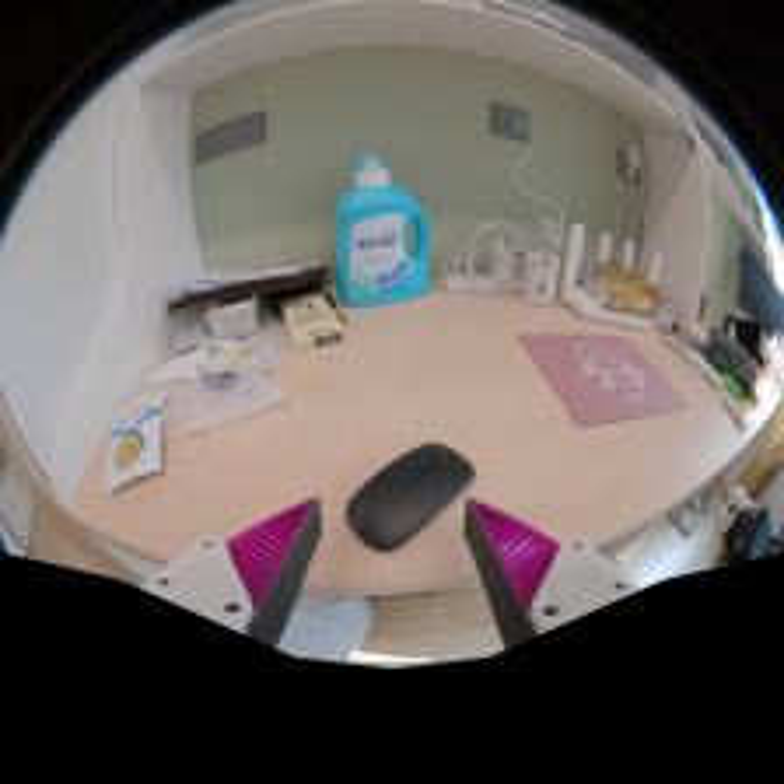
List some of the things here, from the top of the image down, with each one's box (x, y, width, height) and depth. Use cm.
1. coiled white cable: [441, 136, 123, 158], 61.3 cm
2. blue detergent bottle: [336, 154, 94, 154], 49.4 cm
3. white plastic bottle: [525, 224, 35, 80], 51.4 cm
4. small beige box: [280, 294, 63, 56], 43.6 cm
5. white snack packet: [206, 298, 60, 42], 42.5 cm
6. clear plastic bag: [130, 318, 160, 123], 32.2 cm
7. white snack packet: [172, 318, 38, 39], 42.5 cm
8. pink mouse pad: [518, 332, 168, 95], 35.8 cm
9. white snack packet: [200, 343, 59, 39], 33.7 cm
10. black computer mouse: [346, 444, 130, 106], 21.4 cm

